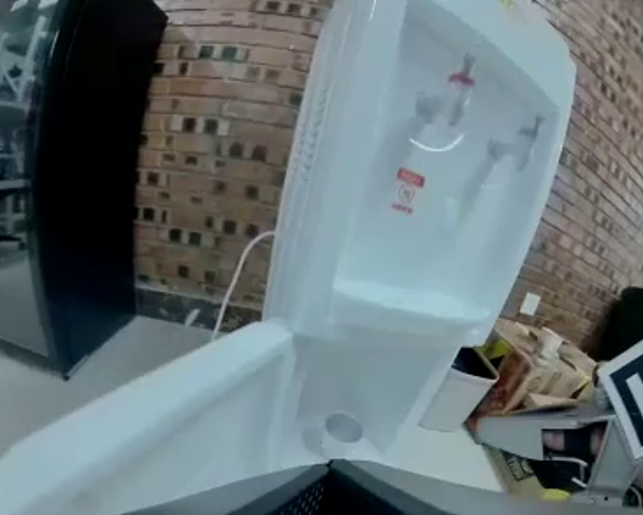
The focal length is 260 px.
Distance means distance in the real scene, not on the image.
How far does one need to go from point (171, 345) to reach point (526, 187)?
915mm

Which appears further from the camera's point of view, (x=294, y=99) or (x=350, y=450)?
(x=294, y=99)

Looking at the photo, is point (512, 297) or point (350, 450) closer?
point (350, 450)

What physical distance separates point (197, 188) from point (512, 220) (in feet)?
2.613

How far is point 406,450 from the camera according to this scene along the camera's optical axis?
0.527 meters

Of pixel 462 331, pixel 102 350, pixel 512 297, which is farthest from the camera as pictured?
pixel 512 297

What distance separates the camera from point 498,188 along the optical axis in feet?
0.931

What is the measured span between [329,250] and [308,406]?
27.5 centimetres

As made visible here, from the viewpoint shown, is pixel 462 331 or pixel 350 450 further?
pixel 350 450

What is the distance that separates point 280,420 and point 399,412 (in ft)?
0.764

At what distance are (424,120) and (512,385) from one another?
0.683 metres

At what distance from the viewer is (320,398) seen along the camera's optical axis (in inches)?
14.34

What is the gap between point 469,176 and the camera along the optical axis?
27.9 centimetres

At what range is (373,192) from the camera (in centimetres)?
25.6

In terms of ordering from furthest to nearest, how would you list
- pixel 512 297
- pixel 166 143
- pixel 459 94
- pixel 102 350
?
pixel 512 297, pixel 166 143, pixel 102 350, pixel 459 94

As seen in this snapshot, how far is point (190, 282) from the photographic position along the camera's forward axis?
0.842 metres

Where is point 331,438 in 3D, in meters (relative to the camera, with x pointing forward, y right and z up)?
(0.393, 0.018, -0.316)

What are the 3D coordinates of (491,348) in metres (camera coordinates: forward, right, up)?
(0.675, 0.507, -0.249)

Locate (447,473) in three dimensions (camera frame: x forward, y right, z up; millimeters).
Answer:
(478, 323, -517)

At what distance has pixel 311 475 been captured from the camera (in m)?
0.077

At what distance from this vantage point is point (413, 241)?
0.285 metres

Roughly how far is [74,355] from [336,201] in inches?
30.28

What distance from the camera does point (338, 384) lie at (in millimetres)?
357
